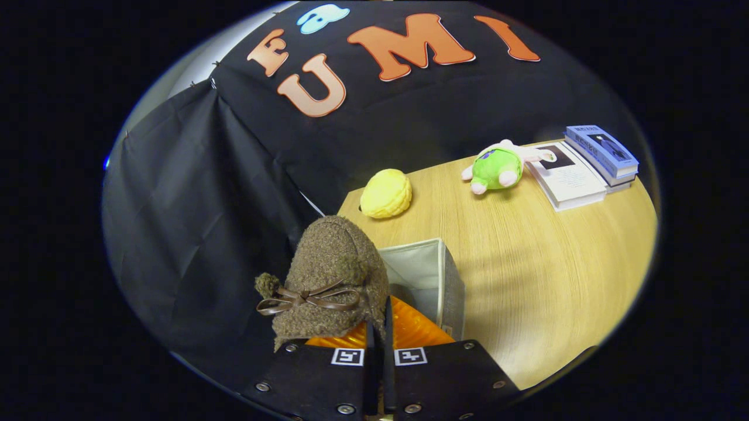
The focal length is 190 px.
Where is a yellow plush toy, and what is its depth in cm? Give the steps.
Pixel: (386, 196)
Endpoints: (362, 193), (411, 193)
Span in pixels = 411 - 362 = 49 px
Physical span ~ 14.3 cm
Depth = focal length * physical span / span in pixels = 190 * 14.3 / 49 = 55.4 cm
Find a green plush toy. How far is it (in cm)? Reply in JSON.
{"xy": [495, 171], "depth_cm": 35.9}
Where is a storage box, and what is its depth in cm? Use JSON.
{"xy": [419, 264], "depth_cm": 25.6}
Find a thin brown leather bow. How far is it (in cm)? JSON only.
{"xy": [316, 300], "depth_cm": 10.9}
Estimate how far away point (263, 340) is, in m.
0.624
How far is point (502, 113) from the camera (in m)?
0.475
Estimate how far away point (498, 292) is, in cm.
26.3
